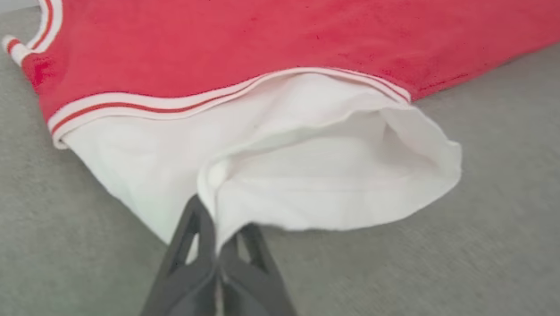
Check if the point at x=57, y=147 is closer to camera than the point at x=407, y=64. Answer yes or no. Yes
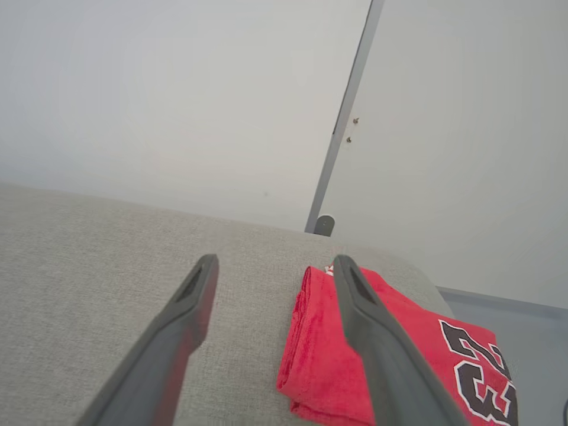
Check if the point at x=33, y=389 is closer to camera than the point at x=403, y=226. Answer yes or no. Yes
